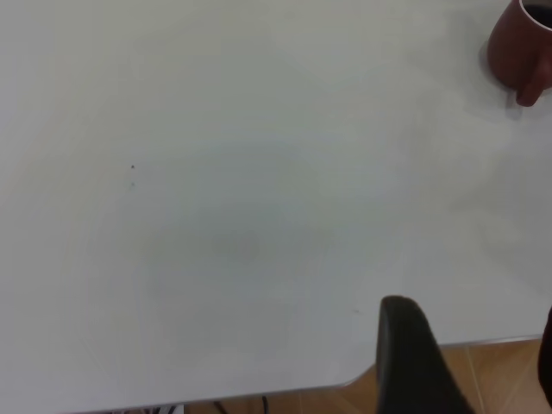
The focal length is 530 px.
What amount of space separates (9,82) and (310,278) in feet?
1.289

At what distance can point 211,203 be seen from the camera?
52.1cm

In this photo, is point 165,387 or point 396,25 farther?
point 396,25

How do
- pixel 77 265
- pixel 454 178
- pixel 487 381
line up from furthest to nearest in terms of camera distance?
pixel 487 381
pixel 454 178
pixel 77 265

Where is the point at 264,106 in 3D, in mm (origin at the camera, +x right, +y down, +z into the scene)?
(-19, -116, 573)

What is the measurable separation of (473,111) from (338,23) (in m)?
0.187

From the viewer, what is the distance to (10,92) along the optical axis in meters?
0.576

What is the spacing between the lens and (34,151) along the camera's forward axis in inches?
21.42

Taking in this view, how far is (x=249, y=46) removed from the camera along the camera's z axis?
1.999 ft

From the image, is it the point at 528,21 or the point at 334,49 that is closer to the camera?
the point at 528,21

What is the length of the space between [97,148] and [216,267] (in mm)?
183

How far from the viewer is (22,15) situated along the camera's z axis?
62.6 centimetres

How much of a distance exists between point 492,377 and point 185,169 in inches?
40.54

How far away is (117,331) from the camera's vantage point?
46.5cm

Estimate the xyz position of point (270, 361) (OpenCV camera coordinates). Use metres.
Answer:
(-0.010, 0.128, 0.455)

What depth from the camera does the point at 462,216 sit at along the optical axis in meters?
0.517

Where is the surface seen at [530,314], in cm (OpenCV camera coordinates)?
(22.1, 9.0, 47.6)

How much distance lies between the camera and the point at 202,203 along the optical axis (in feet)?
1.707

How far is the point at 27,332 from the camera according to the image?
464mm

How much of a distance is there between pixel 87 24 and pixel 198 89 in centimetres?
16.3

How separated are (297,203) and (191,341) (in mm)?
166

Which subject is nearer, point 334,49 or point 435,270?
point 435,270

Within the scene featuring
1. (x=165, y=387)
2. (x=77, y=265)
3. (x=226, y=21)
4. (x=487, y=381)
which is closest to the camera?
(x=165, y=387)
